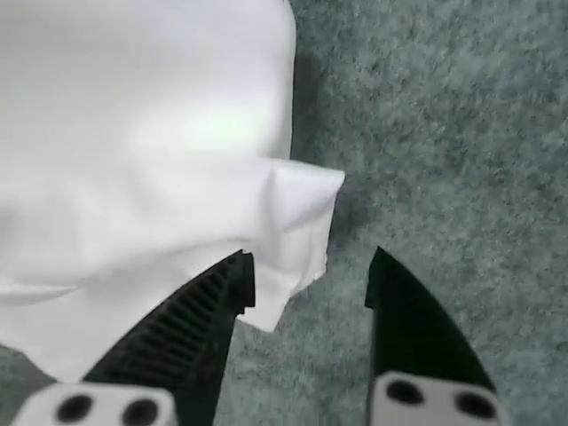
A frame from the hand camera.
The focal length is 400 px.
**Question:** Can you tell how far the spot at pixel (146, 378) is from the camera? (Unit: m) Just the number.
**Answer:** 0.081

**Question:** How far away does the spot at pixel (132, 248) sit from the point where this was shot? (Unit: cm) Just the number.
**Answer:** 15.1

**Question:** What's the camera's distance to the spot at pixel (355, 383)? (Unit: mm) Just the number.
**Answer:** 201

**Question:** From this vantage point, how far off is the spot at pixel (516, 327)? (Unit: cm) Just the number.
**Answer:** 18.7

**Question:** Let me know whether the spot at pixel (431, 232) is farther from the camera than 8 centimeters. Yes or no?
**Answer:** yes

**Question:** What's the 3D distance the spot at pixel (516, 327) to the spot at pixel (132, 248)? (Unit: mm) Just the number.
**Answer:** 173

